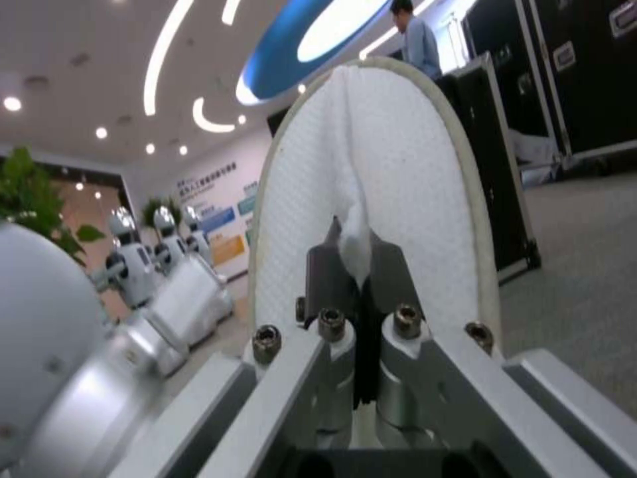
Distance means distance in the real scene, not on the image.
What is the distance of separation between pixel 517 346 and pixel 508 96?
240.1 centimetres

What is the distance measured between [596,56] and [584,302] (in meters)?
1.723

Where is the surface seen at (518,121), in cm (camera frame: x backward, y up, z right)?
(-274.0, 77.7, 174.4)

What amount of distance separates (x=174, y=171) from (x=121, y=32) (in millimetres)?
2843

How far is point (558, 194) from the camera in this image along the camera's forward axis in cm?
223.9

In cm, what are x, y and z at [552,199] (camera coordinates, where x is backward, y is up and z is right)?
(-220.9, 21.6, 164.5)

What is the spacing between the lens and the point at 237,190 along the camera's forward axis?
658.1 cm

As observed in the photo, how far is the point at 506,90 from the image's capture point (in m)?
2.804

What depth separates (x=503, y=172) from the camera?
55.53 inches

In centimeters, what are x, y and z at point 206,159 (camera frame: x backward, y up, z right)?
(-661.1, 125.6, -230.5)

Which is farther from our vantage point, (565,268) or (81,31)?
(81,31)

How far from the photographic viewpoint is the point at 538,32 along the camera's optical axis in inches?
95.41

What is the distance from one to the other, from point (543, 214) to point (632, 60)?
795 millimetres

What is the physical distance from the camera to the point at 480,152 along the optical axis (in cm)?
140.1

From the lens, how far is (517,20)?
2.574 meters

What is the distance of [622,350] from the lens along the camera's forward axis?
804 millimetres

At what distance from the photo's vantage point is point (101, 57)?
13.154 ft

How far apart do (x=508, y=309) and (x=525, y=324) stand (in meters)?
0.142

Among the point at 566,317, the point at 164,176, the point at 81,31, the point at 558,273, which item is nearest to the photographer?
the point at 566,317

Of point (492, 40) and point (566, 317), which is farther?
point (492, 40)

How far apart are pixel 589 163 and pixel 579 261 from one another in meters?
1.379

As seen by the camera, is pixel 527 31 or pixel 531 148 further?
pixel 527 31

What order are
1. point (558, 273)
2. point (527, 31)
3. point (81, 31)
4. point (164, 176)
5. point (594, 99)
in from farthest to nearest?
point (164, 176), point (81, 31), point (527, 31), point (594, 99), point (558, 273)
